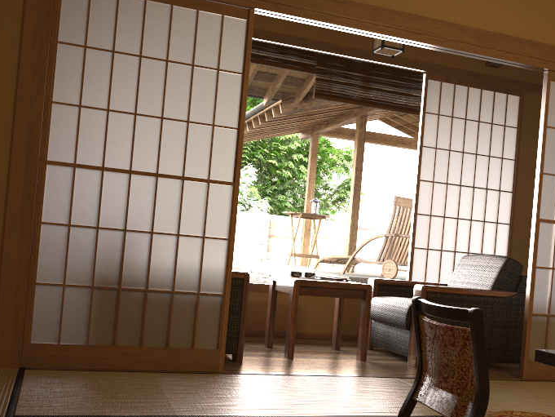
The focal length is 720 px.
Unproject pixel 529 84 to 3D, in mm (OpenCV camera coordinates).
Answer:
(2241, -1104, 6354)

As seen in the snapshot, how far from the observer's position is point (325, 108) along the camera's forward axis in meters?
8.18

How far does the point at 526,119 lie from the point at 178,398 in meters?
4.51

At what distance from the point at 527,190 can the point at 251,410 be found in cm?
423

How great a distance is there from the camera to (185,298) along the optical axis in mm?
6413

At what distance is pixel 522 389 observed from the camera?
397cm

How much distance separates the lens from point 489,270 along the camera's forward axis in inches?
196

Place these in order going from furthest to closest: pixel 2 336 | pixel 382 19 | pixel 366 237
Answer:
pixel 366 237 → pixel 382 19 → pixel 2 336

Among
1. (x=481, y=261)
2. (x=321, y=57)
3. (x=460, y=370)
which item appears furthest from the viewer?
(x=321, y=57)

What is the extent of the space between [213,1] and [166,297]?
3.22 m

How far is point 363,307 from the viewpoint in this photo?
4660mm

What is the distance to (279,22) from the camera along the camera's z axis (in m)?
5.72

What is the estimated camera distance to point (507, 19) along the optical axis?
4.37 metres

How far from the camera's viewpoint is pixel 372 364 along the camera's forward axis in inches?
178

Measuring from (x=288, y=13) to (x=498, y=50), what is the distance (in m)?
1.33

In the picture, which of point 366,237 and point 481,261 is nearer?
point 481,261

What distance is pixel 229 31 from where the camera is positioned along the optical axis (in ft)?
23.8

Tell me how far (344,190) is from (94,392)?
18.4m

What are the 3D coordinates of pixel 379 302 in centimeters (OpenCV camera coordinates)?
(72, 67, 507)

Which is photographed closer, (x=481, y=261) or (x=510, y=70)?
(x=481, y=261)

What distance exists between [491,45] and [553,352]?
2.18 meters

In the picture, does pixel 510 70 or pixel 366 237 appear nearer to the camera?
pixel 510 70

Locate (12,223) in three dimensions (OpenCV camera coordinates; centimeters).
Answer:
(-125, 7, 354)
